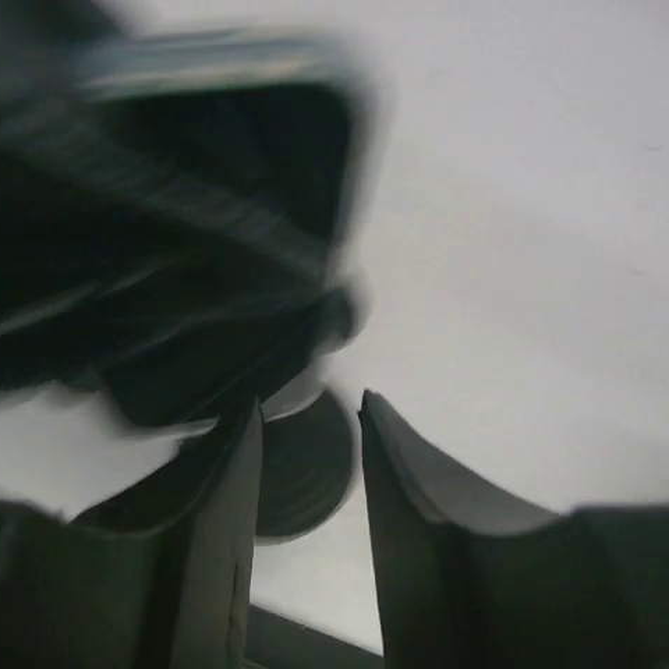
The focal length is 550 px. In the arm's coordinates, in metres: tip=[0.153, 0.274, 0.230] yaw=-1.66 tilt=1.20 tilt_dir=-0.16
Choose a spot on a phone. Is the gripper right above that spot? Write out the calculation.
Phone: pixel (216, 62)
Spot straight below the gripper: (253, 471)
Error right in the picture ≈ -0.029 m
Error up in the picture ≈ 0.048 m
Picture right, in the arm's axes = (cos(yaw), sin(yaw)) = (cos(-1.66), sin(-1.66)) = (-0.089, -0.996)
Picture up, in the arm's axes = (-sin(yaw), cos(yaw)) = (0.996, -0.089)
Move = error right · picture right + error up · picture up = -0.029 · (-0.089, -0.996) + 0.048 · (0.996, -0.089) = (0.050, 0.025) m
New position = tip + move = (0.153, 0.274) + (0.050, 0.025) = (0.203, 0.299) m
Distance to move = √(0.050² + 0.025²) = 0.056 m
Lined up (within 0.02 m)? 0.056 ≥ 0.02, so no
